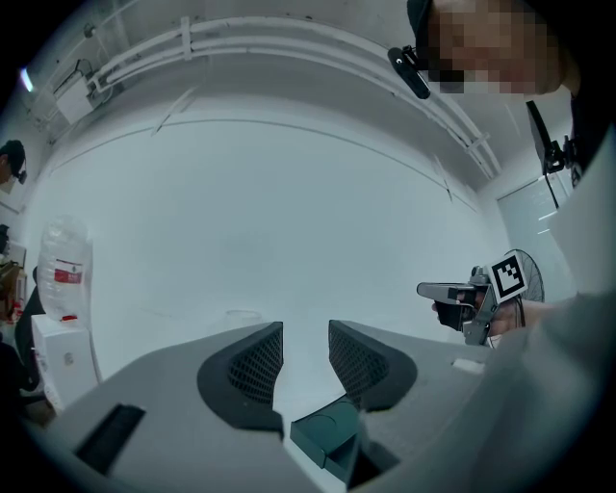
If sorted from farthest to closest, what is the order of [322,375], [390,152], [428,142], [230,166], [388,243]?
[428,142] > [390,152] > [388,243] > [230,166] > [322,375]

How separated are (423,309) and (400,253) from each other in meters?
0.368

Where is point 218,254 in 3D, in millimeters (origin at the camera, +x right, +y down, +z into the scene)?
(-349, 30, 512)

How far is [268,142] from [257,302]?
2.721 feet

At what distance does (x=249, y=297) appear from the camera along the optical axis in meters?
0.502

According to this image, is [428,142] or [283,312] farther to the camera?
[428,142]

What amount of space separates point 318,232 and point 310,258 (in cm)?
12.3

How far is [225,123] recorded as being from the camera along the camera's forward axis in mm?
685

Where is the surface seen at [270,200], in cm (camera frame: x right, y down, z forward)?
(-17.0, -20.8, 62.2)

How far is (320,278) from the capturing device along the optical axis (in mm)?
585

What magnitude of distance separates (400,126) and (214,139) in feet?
6.301

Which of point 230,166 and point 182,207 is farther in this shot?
point 230,166

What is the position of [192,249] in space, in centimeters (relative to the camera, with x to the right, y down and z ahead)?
(-46.6, 1.1, 48.9)

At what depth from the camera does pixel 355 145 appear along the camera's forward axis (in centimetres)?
89.3

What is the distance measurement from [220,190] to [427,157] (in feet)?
6.847

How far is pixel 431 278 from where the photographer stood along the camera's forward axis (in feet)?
2.497

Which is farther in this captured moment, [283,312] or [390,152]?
[390,152]

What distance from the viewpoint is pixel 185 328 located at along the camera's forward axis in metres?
0.409

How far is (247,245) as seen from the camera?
54.9 centimetres

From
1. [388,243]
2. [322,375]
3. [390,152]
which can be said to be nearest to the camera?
[322,375]

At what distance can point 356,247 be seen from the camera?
0.666 meters

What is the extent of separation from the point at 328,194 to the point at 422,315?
86.6cm

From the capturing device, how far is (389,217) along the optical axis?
0.781 metres
